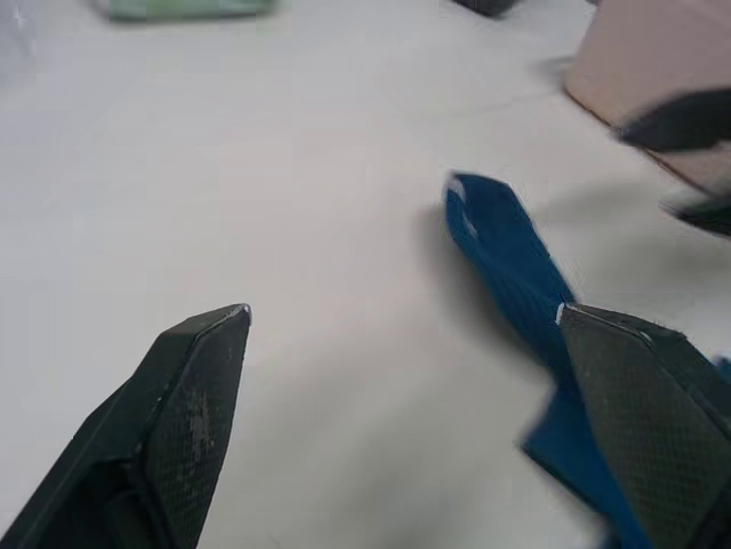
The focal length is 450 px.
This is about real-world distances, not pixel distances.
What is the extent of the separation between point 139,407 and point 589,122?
1.363 feet

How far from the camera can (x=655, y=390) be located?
6.8 cm

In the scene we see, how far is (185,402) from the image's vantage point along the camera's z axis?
0.219ft

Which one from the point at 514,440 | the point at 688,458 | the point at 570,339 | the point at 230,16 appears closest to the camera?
the point at 688,458

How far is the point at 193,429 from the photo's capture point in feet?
0.23

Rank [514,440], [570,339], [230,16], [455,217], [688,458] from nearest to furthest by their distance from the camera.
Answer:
[688,458], [570,339], [514,440], [455,217], [230,16]

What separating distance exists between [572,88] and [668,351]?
396 mm

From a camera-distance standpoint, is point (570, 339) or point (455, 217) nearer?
point (570, 339)

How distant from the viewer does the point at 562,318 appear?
0.10 metres

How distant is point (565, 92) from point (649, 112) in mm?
239

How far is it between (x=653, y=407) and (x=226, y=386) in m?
0.07

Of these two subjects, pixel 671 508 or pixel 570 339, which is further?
pixel 570 339

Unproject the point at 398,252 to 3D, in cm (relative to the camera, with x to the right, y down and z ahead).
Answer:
(1.7, -1.0, 22.9)

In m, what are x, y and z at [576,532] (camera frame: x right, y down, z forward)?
(0.075, 0.090, 0.157)

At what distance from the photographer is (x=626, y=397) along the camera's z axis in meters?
0.08

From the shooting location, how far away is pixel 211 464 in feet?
0.25

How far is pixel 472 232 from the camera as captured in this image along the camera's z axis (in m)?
0.23

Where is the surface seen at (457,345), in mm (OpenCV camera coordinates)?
(41, 32, 199)

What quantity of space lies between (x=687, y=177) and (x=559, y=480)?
0.29 metres

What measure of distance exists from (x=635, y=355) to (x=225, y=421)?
7.1 cm

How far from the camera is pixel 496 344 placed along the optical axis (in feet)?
0.67

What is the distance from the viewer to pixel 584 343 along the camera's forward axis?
90mm

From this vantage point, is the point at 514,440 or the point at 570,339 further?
the point at 514,440
